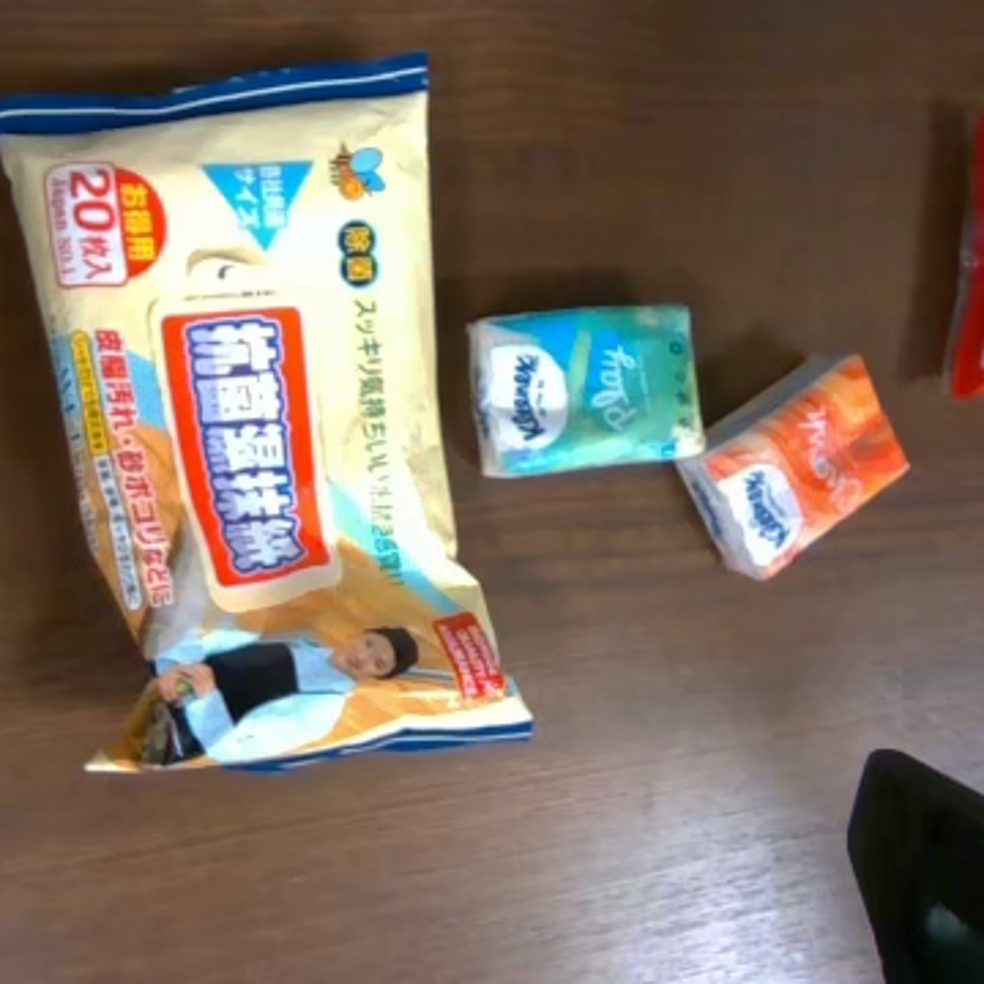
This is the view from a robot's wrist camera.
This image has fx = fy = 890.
In image pixel coordinates, with x growing rightward, does the yellow wipes pack have a larger x value than the green packet near column 580, row 373?
no

With a barrier placed midway between the green packet near column 580, row 373 and the yellow wipes pack, which side of it in the image, left or right, would the arm reach to grab the yellow wipes pack?
left

